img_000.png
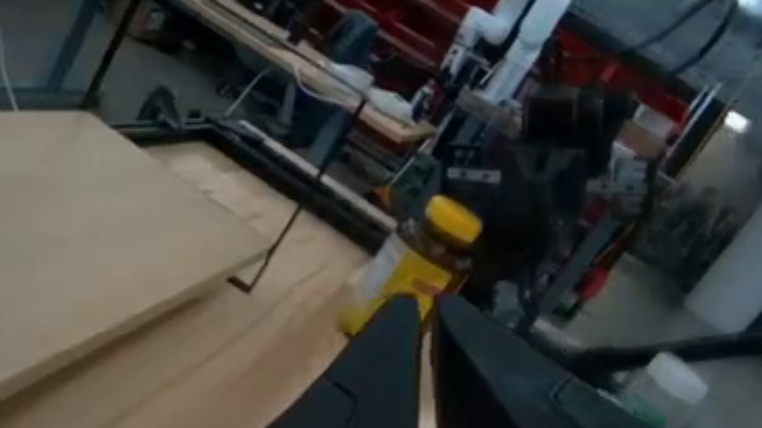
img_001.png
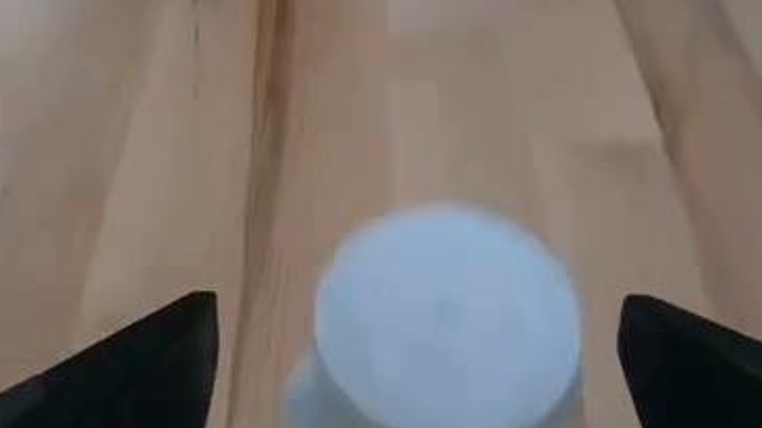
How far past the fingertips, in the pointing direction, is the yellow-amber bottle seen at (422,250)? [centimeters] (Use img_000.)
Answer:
40.5 centimeters
